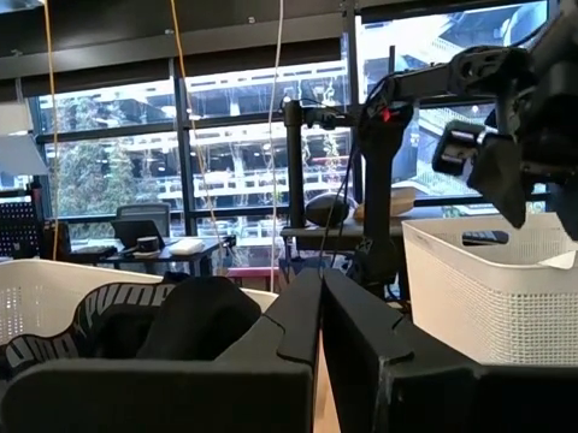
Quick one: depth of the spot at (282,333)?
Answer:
6.8cm.
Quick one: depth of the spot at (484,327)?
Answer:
37.7cm.
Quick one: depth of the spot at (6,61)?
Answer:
317.1cm.
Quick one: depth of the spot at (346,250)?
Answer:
115.3cm.
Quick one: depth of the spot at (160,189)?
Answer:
342.5cm.
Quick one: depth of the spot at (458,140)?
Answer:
38.1cm.
